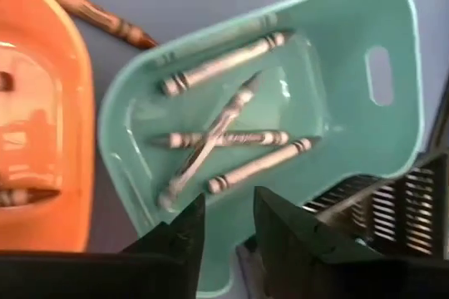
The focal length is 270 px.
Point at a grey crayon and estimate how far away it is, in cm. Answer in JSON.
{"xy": [244, 95], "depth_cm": 16.2}
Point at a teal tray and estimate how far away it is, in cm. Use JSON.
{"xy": [313, 100], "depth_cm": 18.5}
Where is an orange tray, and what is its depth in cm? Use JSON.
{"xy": [17, 134], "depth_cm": 12.5}
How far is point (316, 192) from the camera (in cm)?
15.7
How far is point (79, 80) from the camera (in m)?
0.084
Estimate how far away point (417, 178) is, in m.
0.184
